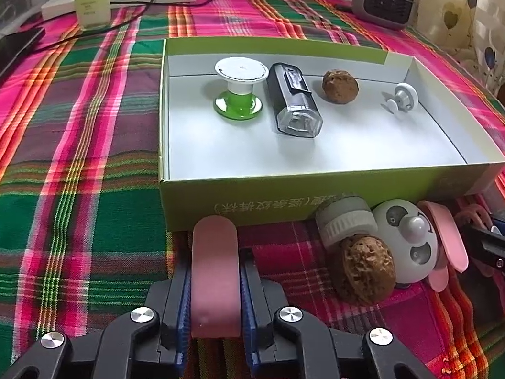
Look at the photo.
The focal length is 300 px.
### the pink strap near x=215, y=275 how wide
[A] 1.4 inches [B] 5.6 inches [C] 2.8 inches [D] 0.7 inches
[D] 0.7 inches

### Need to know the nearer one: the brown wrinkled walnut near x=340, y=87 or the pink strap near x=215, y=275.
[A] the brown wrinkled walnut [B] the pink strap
[B] the pink strap

